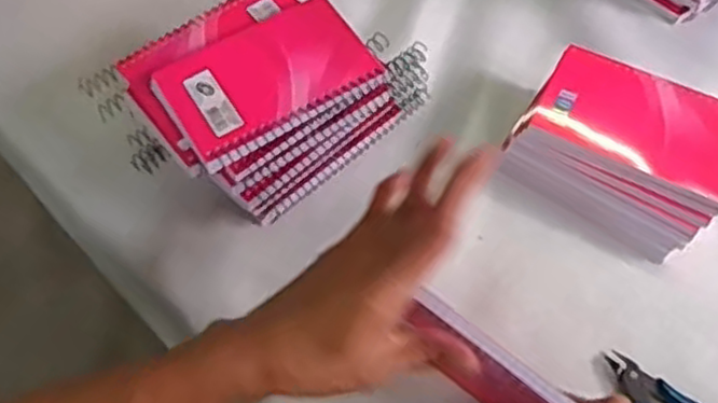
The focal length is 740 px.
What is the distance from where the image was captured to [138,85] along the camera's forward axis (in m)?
0.481

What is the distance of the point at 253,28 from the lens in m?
0.499

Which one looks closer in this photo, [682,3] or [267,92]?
[267,92]

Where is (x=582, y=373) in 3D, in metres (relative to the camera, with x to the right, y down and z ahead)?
(0.140, 0.108, 0.484)

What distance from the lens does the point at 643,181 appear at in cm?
49.8

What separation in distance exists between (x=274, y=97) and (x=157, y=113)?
0.252 ft

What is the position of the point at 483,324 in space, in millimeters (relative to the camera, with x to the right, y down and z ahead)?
(82, 82, 503)

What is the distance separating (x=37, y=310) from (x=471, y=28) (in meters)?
1.195

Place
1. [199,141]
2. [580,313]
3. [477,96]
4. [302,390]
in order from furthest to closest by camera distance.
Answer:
1. [477,96]
2. [580,313]
3. [199,141]
4. [302,390]

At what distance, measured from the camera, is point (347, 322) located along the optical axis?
366 millimetres

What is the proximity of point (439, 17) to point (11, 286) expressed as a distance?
3.984 ft

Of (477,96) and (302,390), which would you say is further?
(477,96)

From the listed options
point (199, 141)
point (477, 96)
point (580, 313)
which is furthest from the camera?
point (477, 96)

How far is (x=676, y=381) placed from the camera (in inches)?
18.89

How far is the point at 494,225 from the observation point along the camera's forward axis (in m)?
0.524

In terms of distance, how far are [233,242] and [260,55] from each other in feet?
0.431

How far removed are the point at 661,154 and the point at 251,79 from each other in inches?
10.64

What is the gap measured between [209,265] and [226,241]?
2.0cm

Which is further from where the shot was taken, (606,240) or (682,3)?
(682,3)

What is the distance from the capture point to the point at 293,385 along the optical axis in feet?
1.224

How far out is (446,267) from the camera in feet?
1.688

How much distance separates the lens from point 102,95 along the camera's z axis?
493mm

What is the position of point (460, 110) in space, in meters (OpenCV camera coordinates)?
(0.079, -0.072, 0.590)
